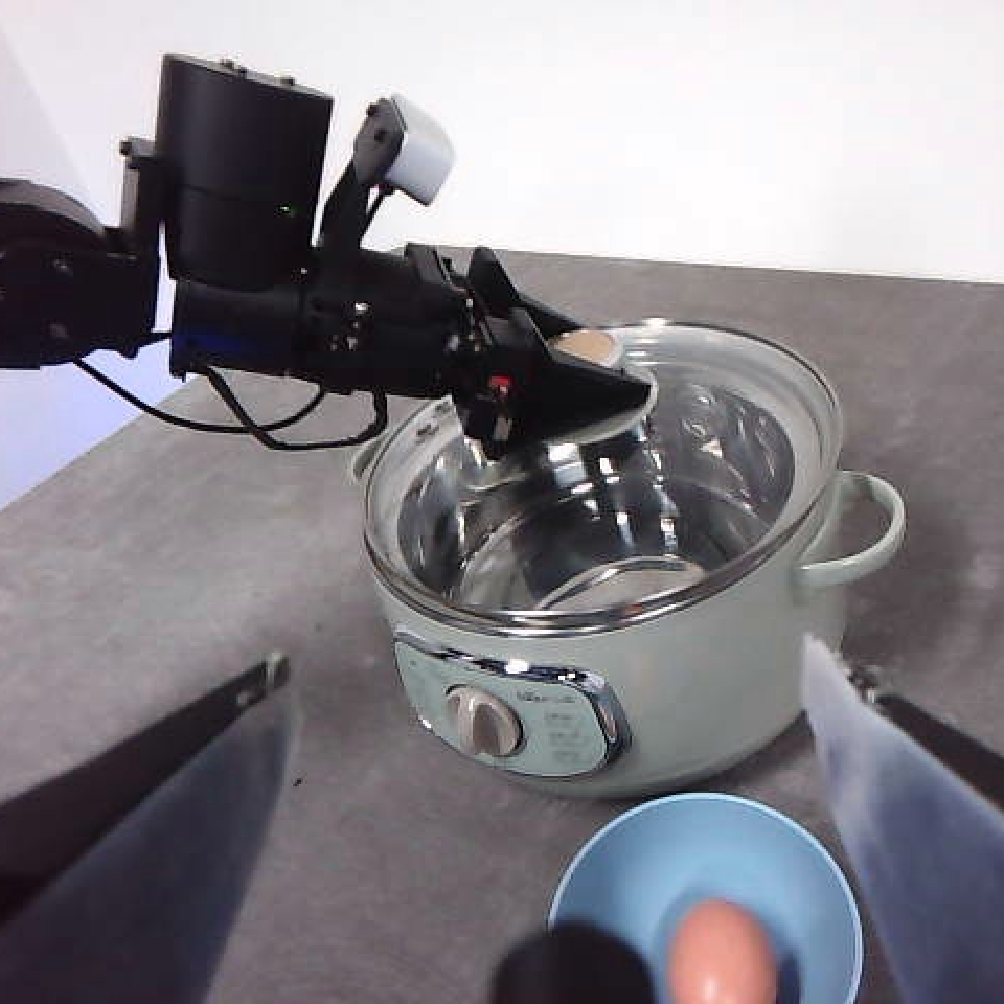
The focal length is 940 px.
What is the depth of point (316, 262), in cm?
37.1
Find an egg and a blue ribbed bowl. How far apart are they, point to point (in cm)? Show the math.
Egg: at (720, 952), depth ≈ 36.9 cm
Blue ribbed bowl: at (793, 881), depth ≈ 39.5 cm
Gap across the image ≈ 3.9 cm
Depth gap = 39.5 − 36.9 = 2.6 cm
Straight-line distance = √(gap across the image² + depth gap²) = √(3.9² + 2.6²) = 4.7 cm
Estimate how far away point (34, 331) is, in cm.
33.5
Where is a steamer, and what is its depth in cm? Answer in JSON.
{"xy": [710, 670], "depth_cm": 41.0}
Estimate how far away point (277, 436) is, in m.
0.833
